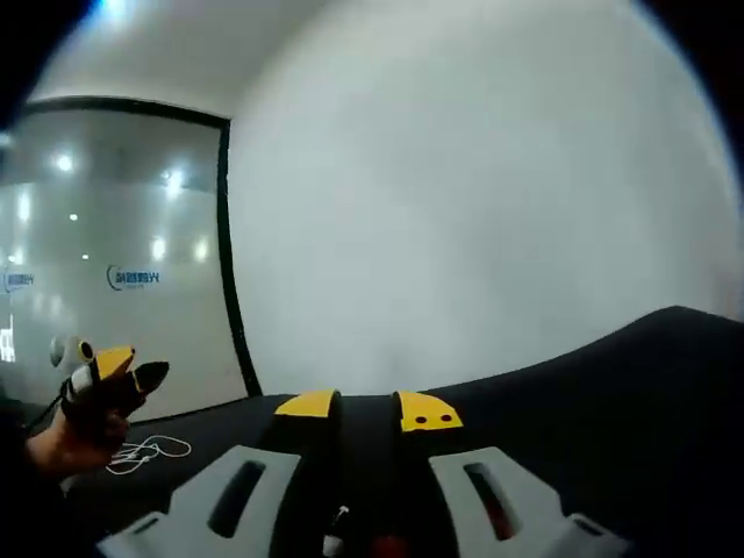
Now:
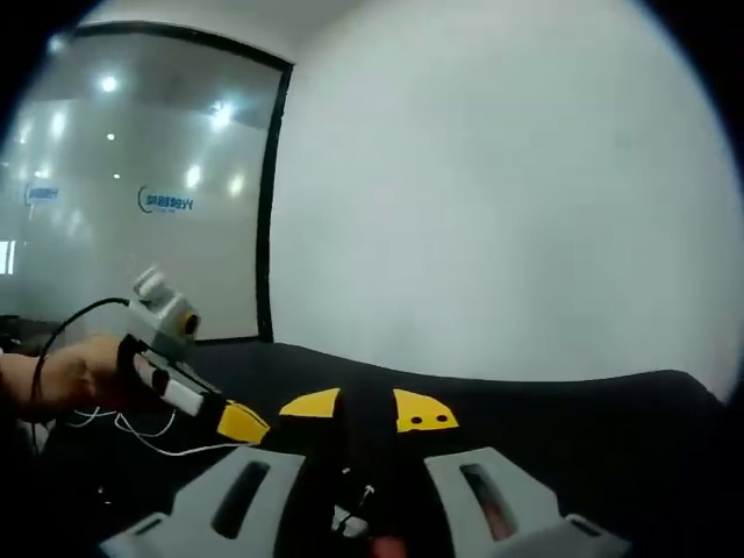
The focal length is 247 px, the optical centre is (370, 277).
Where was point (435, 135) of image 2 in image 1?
[362, 161]
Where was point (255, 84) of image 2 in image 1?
[196, 146]
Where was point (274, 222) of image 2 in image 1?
[239, 280]
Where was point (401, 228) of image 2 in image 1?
[350, 258]
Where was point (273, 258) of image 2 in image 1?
[246, 315]
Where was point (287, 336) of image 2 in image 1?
[275, 387]
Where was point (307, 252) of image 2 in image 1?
[273, 302]
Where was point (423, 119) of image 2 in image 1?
[349, 148]
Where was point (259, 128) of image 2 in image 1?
[209, 191]
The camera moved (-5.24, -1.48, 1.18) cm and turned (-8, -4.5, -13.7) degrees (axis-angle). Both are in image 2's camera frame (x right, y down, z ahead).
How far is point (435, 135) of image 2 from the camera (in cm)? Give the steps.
In image 1: (362, 161)
Lens distortion: too large to triangulate
Depth ~ 49.0 cm
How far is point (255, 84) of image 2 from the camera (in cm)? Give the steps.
In image 1: (196, 146)
Lens distortion: too large to triangulate
Depth ~ 91.3 cm
